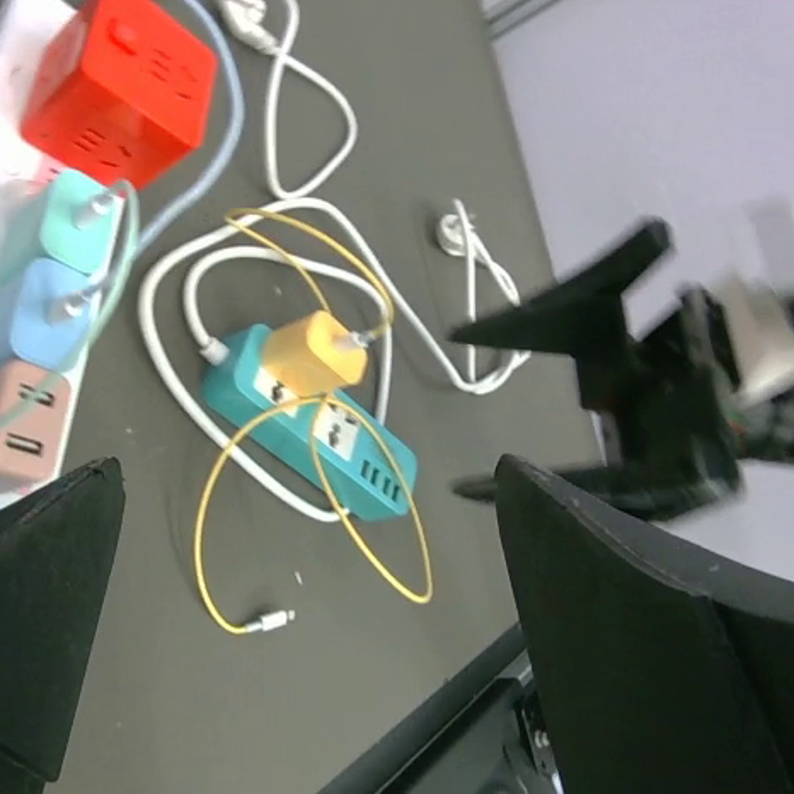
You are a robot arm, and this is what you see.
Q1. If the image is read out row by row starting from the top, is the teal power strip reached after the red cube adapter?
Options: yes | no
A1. yes

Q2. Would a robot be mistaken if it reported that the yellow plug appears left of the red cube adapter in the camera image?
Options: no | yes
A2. yes

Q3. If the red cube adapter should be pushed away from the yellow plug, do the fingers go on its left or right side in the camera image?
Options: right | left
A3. right

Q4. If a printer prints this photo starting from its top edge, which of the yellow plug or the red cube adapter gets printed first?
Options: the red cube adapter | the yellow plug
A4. the red cube adapter

